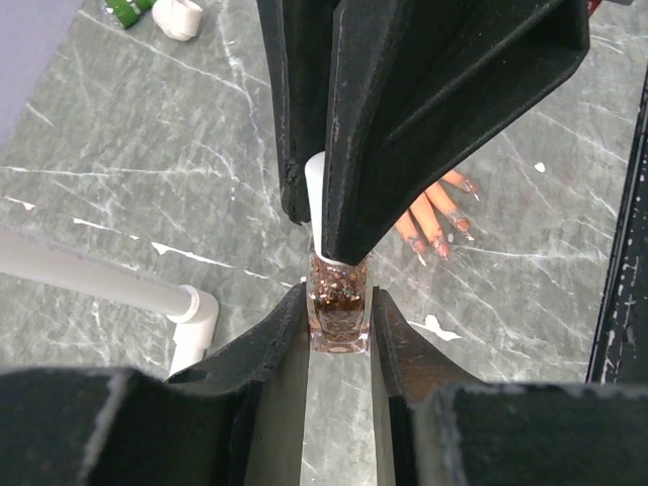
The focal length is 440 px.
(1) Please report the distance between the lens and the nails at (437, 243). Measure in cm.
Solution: about 37 cm
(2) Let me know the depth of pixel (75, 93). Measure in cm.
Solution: about 58 cm
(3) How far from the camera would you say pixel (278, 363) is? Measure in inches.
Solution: about 3 in
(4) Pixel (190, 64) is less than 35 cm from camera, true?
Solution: no
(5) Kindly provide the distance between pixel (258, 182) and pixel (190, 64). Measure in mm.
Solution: about 195 mm
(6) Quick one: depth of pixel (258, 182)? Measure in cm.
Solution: about 47 cm
